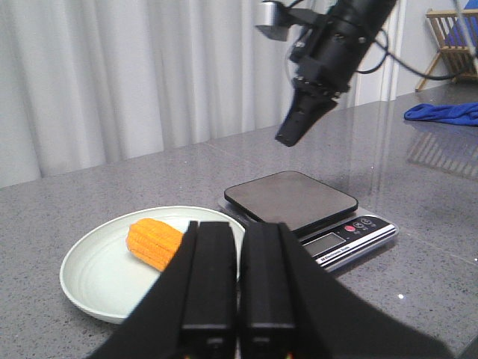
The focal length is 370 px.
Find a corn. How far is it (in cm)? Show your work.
Location: (153, 241)
Edge pixels: (141, 260), (162, 222)
Size in pixels = sqrt((162 - 141)**2 + (260 - 222)**2) = 43 px
Real size ~ 4.6 cm
Distance from the camera = focal length * real size / size in pixels = 370 * 4.6 / 43 = 39.6 cm
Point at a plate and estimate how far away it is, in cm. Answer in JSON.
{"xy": [105, 280], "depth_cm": 39.4}
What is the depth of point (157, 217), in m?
0.488
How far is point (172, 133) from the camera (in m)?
0.828
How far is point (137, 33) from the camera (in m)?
0.707
